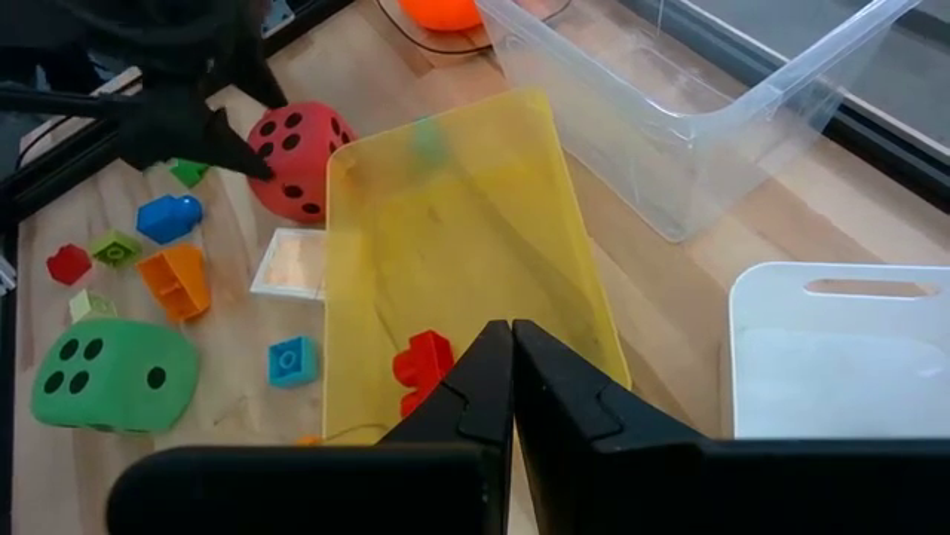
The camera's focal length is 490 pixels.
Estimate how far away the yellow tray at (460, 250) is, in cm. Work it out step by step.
True size ≈ 20.3 cm
Opposite edges: (326, 292), (585, 235)
Size in the image = sqrt((585 - 326)^2 + (292 - 235)^2) = 265 px
Distance = focal length * true size / size in the image = 490 * 20.3 / 265 = 37.5 cm
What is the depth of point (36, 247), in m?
0.59
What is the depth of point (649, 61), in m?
0.45
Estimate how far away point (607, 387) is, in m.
0.07
